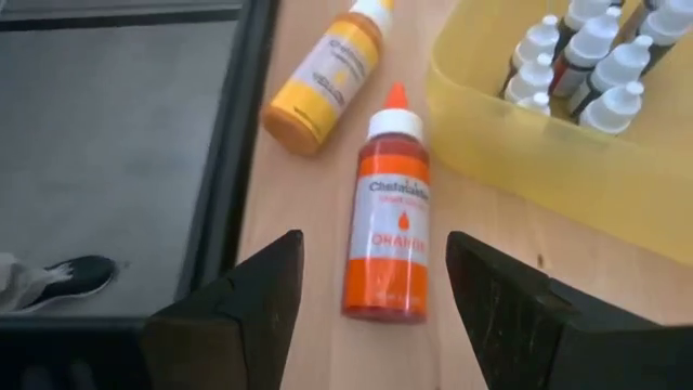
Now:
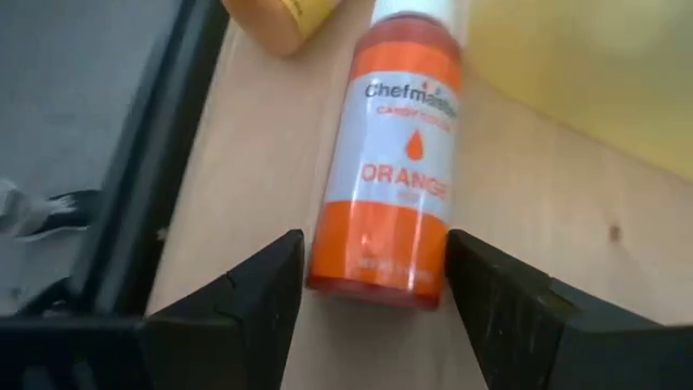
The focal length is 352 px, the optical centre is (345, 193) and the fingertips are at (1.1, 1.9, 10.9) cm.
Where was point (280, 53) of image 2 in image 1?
[304, 154]
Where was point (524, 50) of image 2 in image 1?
[467, 150]
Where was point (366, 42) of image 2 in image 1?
[366, 153]
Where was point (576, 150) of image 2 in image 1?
[510, 206]
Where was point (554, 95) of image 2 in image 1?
[491, 174]
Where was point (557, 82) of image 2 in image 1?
[490, 167]
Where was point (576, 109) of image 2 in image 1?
[507, 182]
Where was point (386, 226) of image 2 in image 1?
[389, 272]
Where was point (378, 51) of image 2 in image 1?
[375, 160]
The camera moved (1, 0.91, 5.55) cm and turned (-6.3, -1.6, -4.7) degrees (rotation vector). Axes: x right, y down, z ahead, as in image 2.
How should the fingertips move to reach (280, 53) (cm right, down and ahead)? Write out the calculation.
Match in image 1: (304, 154)
Lens distortion: small
With the camera's turn undone = (304, 154) rotated by (6.3, 1.6, 4.7) degrees = (318, 111)
Parallax in y = 111 - 53 = 58 px
Pixels from centre = 111 - 193 = -82 px
Depth = (focal length · move down - pixels from centre · move ahead) / parallax = (352 · 0.91 - (-82) · 5.55) / 58 = (320.32 - (-455.1)) / 58 = 775.42 / 58 = 13.4 cm
Right of the camera = (x - centre x) · depth / focal length = (280 - 345) · 13.4 / 352 = -2.5 cm
Down from the camera = (y - centre y) · depth / focal length = (53 - 193) · 13.4 / 352 = -5.3 cm
From the fingertips = (right, down, depth) - fingertips = (-2.5, -5.3, 13.4) - (1.1, 1.9, 10.9) = (-3.6, -7.2, 2.5) cm
Between the fingers? no
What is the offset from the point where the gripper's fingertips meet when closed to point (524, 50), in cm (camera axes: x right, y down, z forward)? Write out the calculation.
Match in image 1: (467, 150)
Lens distortion: small
With the camera's turn undone = (467, 150) rotated by (6.3, 1.6, 4.7) degrees = (485, 120)
Parallax in y = 120 - 50 = 70 px
Pixels from centre = 120 - 193 = -73 px
Depth = (focal length · move down - pixels from centre · move ahead) / parallax = (352 · 0.91 - (-73) · 5.55) / 70 = (320.32 - (-405.15)) / 70 = 725.47 / 70 = 10.4 cm
Right of the camera = (x - centre x) · depth / focal length = (524 - 345) · 10.4 / 352 = 5.3 cm
Down from the camera = (y - centre y) · depth / focal length = (50 - 193) · 10.4 / 352 = -4.2 cm
From the fingertips = (right, down, depth) - fingertips = (5.3, -4.2, 10.4) - (1.1, 1.9, 10.9) = (4.2, -6.1, -0.5) cm
Between the fingers? no
